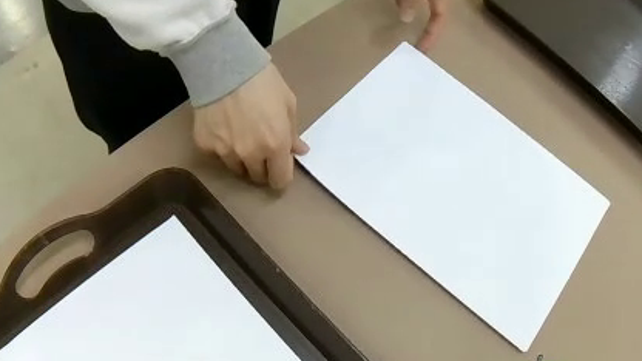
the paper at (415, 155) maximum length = 29.6 centimetres
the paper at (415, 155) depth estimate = 56.0 centimetres
